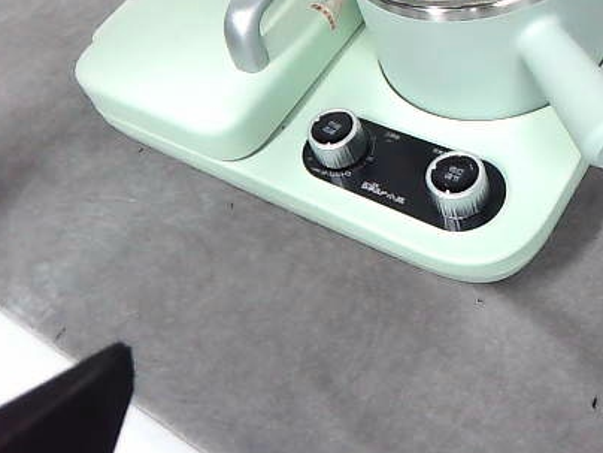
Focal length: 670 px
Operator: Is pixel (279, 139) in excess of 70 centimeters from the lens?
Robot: No.
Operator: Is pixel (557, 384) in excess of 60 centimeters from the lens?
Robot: No.
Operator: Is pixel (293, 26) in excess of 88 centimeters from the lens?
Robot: No.
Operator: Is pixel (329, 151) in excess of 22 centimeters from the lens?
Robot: Yes.
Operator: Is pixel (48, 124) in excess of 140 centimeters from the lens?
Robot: No.
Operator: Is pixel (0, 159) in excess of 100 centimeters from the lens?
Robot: No.
